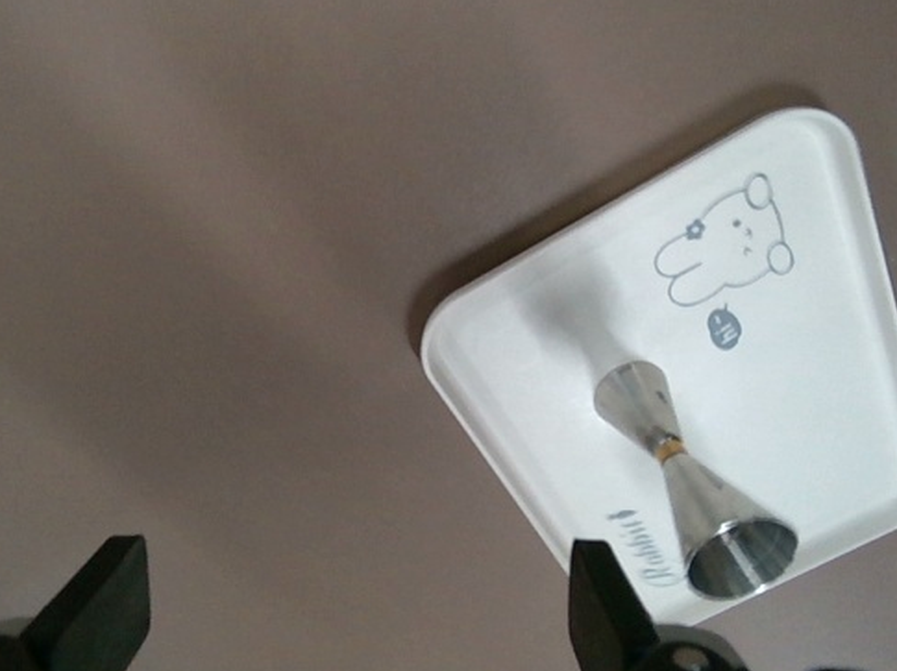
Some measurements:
Operator: Distance between end-effector fingertips and the jigger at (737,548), in inches?
Robot: Looks like 7.4 inches.
